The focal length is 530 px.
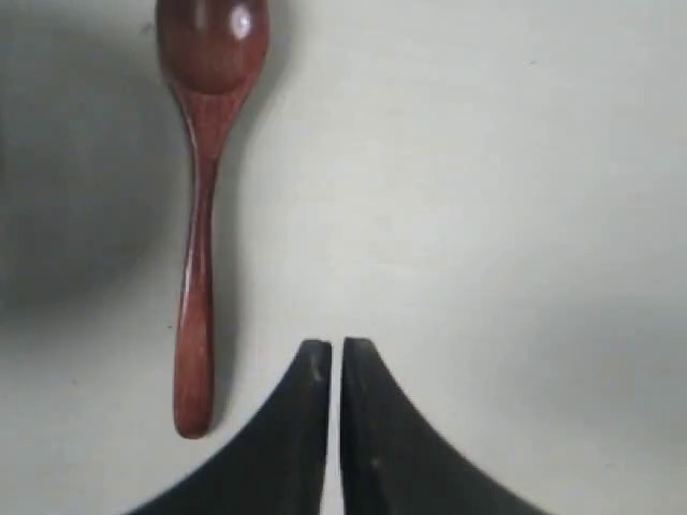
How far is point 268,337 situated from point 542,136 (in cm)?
14.9

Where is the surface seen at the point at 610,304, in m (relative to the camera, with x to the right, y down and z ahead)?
(0.126, 0.032, 0.251)

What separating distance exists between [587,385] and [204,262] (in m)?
0.184

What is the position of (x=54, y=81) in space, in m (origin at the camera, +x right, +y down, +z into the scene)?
(-0.104, -0.056, 0.193)

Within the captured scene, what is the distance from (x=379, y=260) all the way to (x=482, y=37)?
0.106 metres

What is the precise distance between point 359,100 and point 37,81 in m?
0.120

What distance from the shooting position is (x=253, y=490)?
0.207 ft

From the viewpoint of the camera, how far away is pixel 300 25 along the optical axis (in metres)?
0.212

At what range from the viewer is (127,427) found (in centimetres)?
20.3

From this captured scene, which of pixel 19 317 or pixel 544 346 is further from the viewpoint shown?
pixel 544 346

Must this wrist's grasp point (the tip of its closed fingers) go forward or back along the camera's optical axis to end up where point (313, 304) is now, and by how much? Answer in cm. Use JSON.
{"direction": "forward", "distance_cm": 9.8}

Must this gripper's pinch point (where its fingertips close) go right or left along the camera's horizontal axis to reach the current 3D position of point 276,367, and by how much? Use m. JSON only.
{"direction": "left", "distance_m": 0.026}

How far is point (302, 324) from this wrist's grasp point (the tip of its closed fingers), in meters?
0.099

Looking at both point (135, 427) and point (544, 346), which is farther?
point (544, 346)

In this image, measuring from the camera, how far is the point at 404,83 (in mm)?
223

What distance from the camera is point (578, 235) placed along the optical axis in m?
0.246

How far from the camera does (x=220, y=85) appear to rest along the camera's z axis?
0.195m

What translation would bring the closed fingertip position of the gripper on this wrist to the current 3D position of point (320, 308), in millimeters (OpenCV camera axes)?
(-9, -2, 99)

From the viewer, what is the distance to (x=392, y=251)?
0.226 metres

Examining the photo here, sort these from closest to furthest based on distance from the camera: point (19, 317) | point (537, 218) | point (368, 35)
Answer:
point (19, 317) → point (368, 35) → point (537, 218)

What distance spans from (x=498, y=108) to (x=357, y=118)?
6.4 cm

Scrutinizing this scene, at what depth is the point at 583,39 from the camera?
0.792 ft

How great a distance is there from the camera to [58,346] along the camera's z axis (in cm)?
19.7

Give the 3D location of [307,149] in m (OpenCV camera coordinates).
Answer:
(-0.014, -0.035, 0.215)

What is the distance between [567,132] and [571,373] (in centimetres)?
11.1

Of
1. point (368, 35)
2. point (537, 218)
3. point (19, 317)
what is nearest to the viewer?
point (19, 317)

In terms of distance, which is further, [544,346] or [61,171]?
[544,346]
